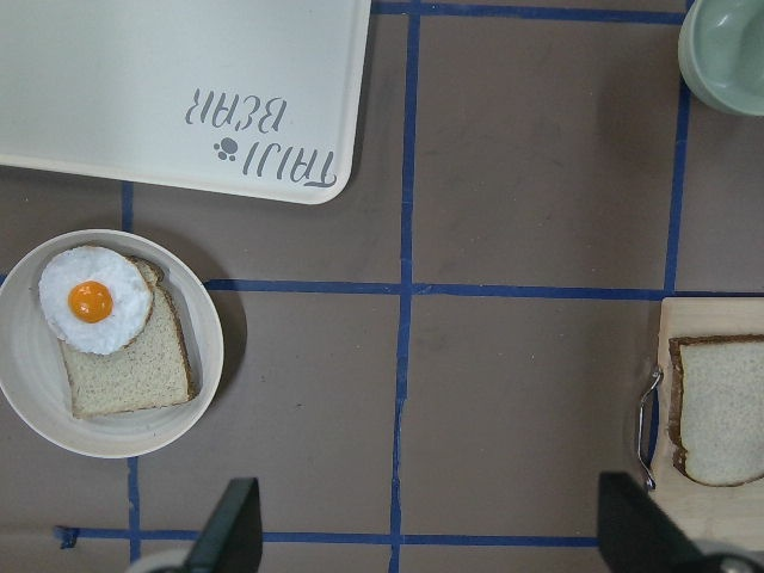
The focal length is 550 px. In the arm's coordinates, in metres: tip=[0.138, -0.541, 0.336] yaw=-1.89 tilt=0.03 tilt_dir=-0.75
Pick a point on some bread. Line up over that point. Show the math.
Bread: pixel (718, 393)
Where the gripper would land: (395, 325)
Offset right in the picture: about 0.284 m
Offset up in the picture: about -0.063 m
Picture right, in the arm's axes = (cos(yaw), sin(yaw)) = (cos(-1.89), sin(-1.89)) = (-0.314, -0.949)
Picture up, in the arm's axes = (-sin(yaw), cos(yaw)) = (0.949, -0.314)
Move = offset right * picture right + offset up * picture up = 0.284 * (-0.314, -0.949) + (-0.063) * (0.949, -0.314) = (-0.149, -0.250) m
New position = tip + move = (0.138, -0.541) + (-0.149, -0.250) = (-0.011, -0.791) m
Length of the move = sqrt((-0.149)^2 + (-0.250)^2) = 0.291 m
Lined up before moving (within 0.02 m)? 0.291 >= 0.02, so no
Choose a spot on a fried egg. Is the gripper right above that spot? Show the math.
Fried egg: pixel (97, 299)
Where the gripper would land: (395, 325)
Offset right in the picture: about -0.249 m
Offset up in the picture: about 0.033 m
Picture right, in the arm's axes = (cos(yaw), sin(yaw)) = (cos(-1.89), sin(-1.89)) = (-0.314, -0.949)
Picture up, in the arm's axes = (-sin(yaw), cos(yaw)) = (0.949, -0.314)
Move = offset right * picture right + offset up * picture up = -0.249 * (-0.314, -0.949) + 0.033 * (0.949, -0.314) = (0.110, 0.226) m
New position = tip + move = (0.138, -0.541) + (0.110, 0.226) = (0.248, -0.315) m
Length of the move = sqrt(0.110^2 + 0.226^2) = 0.251 m
Lined up (within 0.02 m)? 0.251 >= 0.02, so no
